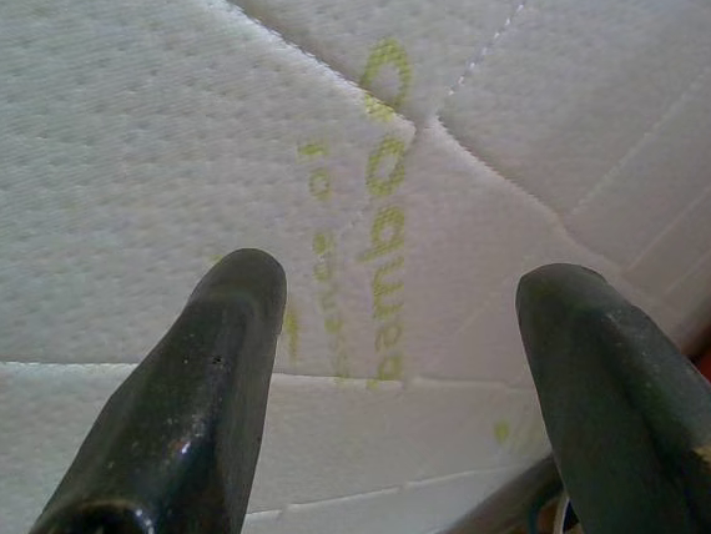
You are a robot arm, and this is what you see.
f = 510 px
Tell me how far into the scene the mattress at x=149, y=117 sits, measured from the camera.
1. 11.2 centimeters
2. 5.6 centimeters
1
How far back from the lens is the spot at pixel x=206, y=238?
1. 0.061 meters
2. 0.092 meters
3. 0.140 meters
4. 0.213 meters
3
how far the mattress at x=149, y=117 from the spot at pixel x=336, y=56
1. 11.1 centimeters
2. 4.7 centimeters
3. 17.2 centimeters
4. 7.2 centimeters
2
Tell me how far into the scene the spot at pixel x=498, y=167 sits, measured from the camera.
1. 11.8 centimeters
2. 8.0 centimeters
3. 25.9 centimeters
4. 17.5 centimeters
4
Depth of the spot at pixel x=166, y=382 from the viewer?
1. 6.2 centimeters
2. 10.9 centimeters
1
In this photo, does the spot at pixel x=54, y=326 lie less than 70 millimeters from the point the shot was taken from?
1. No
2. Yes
1
